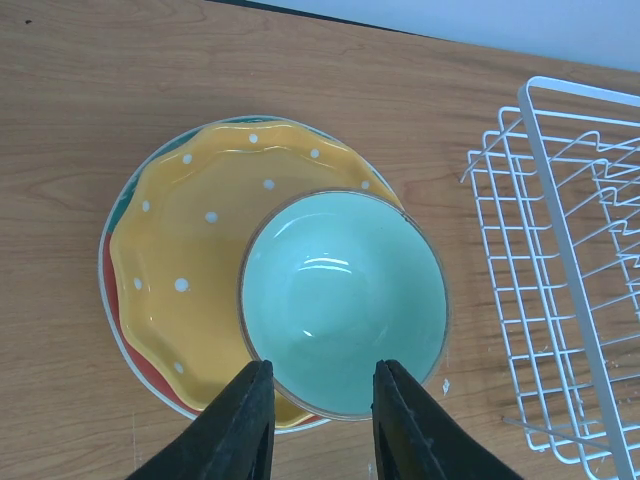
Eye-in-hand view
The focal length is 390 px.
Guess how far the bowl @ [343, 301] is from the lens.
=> About 241mm from the camera.
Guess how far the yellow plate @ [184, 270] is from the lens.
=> About 238mm from the camera.
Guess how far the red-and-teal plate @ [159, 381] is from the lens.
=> About 210mm from the camera.
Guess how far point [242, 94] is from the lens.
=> About 355mm from the camera.
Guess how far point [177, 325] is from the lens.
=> About 228mm from the camera.
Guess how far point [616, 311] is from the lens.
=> About 422mm from the camera.
